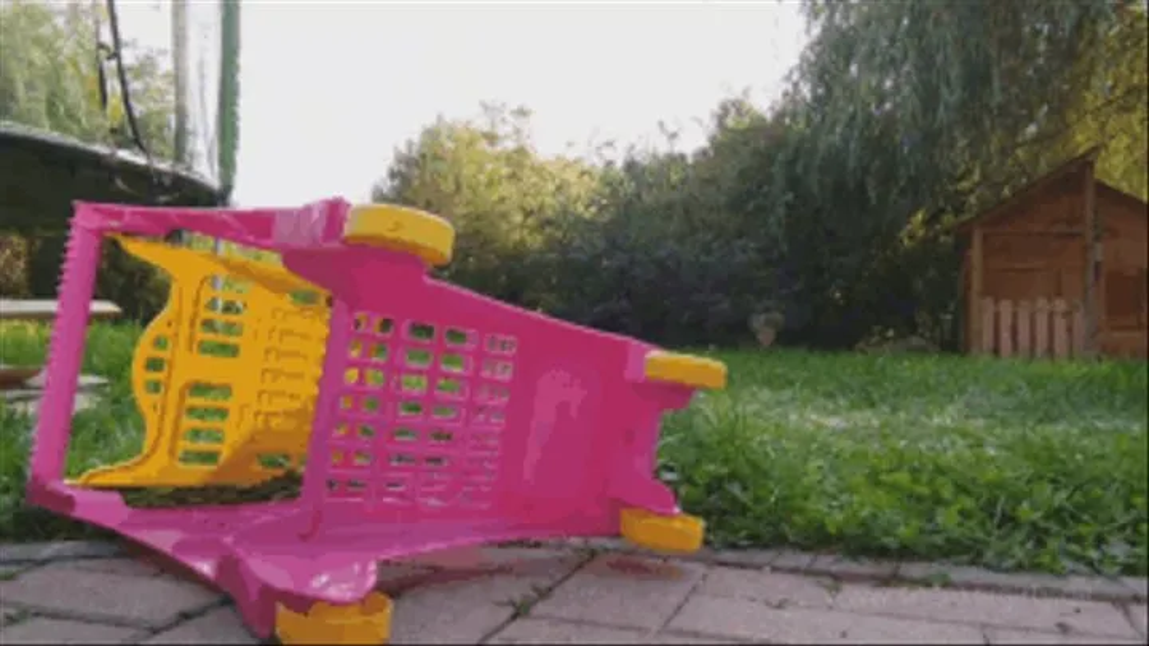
[request] Can you estimate how far point [656, 517] is from the yellow plastic basket at [224, 372]? Roughly is fine. Reply in plain English.
[reply] Close to 43 centimeters.
[request] what's the real distance point [294, 439] to point [383, 265]
Roughly is fine. Reply in plain English.
[reply] My estimate is 39 centimeters.
[request] is the yellow plastic basket further away than 200 centimeters from cam
[reply] no
[request] Check which of point [294, 439] and point [383, 265] is farther from the camera. Reply in plain English.
[reply] My answer is point [294, 439].
[request] What is the depth value of point [600, 509]? Roughly is fine. Reply in plain English.
[reply] I'd estimate 131 centimeters.
[request] From this vantage point, how far off is point [656, 517]? Roughly is fine. Reply in plain English.
[reply] Roughly 128 centimeters from the viewpoint.
